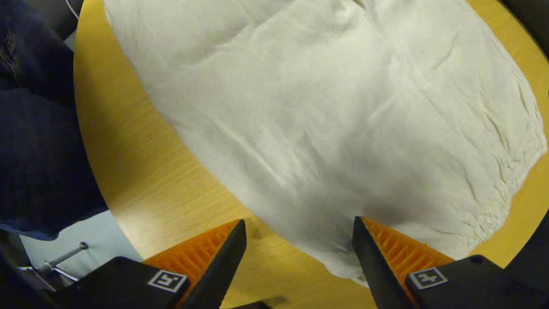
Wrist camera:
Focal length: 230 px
Tell me the distance between the camera and the surface at (447,5). Answer in cm. Roughly is fine. -> The surface at (447,5) sits about 15 centimetres away.
The wooden tabletop seen at (143,178) vs the surface at (362,227): is the first one farther from the camera? (Y/N) -> Y
Estimate the camera's range to the surface at (401,102). Answer in cm. Roughly is fine. -> The surface at (401,102) sits about 14 centimetres away.
Need depth of the surface at (334,201) from the camera. Answer in cm. Roughly is fine. -> 14 centimetres.
how far away is the surface at (327,205) from the camera in this shot
Answer in cm. Roughly is fine. -> It's 14 centimetres away.
quick q: the surface at (356,224) under 30 centimetres from the cam? (Y/N) -> Y
